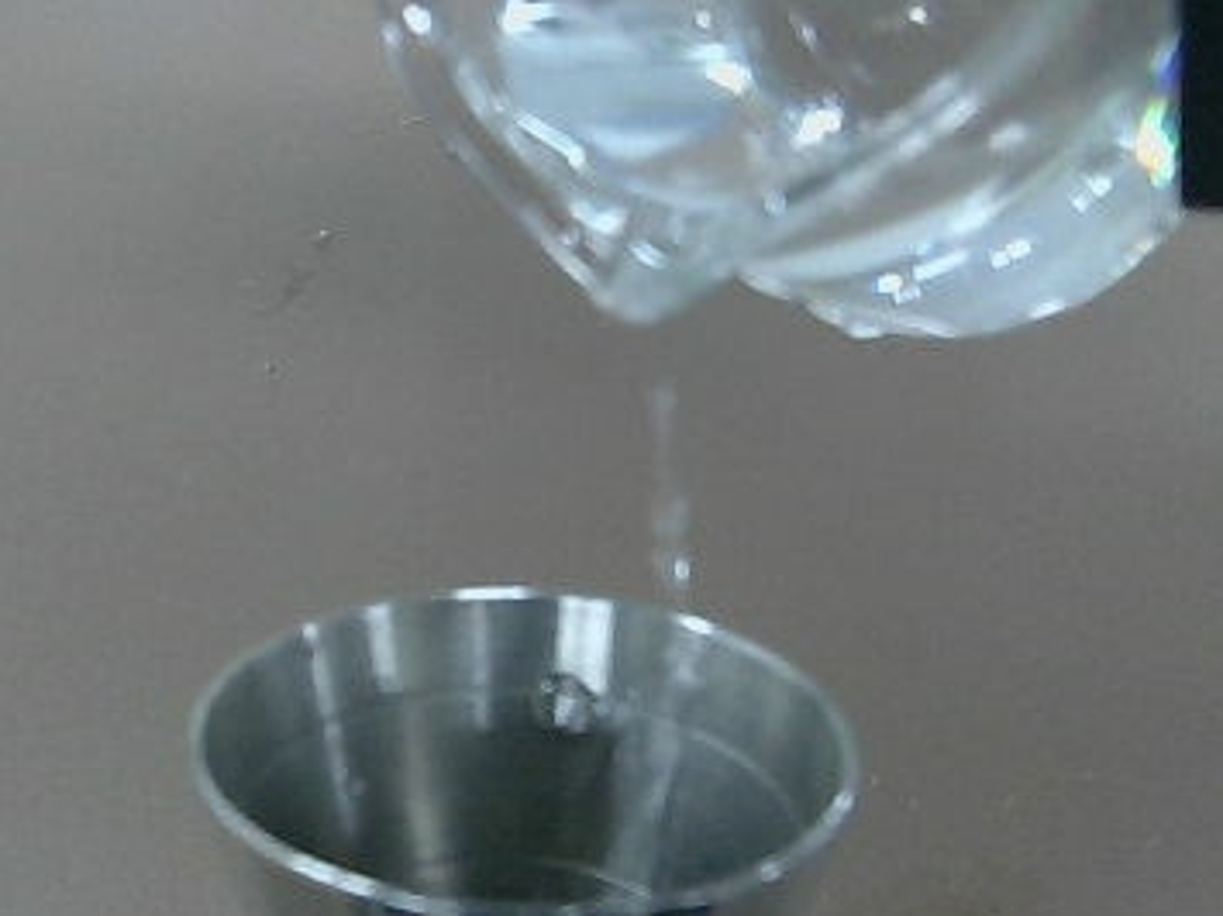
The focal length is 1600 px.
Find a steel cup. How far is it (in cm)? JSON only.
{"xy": [525, 910], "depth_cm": 9.5}
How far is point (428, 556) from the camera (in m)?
0.387
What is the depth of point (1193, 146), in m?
0.097
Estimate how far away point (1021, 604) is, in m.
0.364
